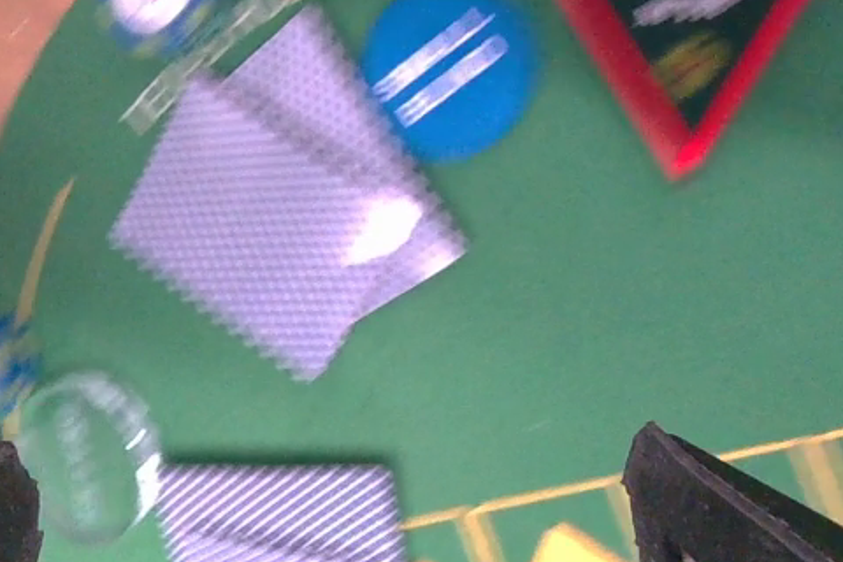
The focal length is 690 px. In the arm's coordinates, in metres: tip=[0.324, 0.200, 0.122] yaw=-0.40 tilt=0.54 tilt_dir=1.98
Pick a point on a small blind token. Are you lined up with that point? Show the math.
Small blind token: pixel (450, 65)
Spot straight below the gripper: (484, 319)
Error right in the picture ~ -0.009 m
Error up in the picture ~ 0.071 m
Picture right, in the arm's axes = (cos(yaw), sin(yaw)) = (cos(-0.40), sin(-0.40)) = (0.921, -0.389)
Picture up, in the arm's axes = (-sin(yaw), cos(yaw)) = (0.389, 0.921)
Move = error right * picture right + error up * picture up = -0.009 * (0.921, -0.389) + 0.071 * (0.389, 0.921) = (0.019, 0.069) m
New position = tip + move = (0.324, 0.200) + (0.019, 0.069) = (0.343, 0.269) m
Distance to move = sqrt(0.019**2 + 0.069**2) = 0.072 m
Lined up (within 0.02 m)? 0.072 >= 0.02, so no
